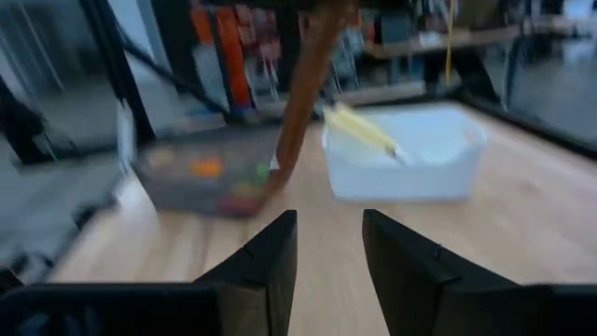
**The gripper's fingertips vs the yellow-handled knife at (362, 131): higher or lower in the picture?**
In the picture, the gripper's fingertips appear lower than the yellow-handled knife at (362, 131).

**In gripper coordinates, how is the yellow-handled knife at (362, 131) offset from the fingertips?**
Shift 0.080m right, 0.048m down and 0.340m forward.

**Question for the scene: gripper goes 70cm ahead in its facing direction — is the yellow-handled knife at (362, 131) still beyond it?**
nope

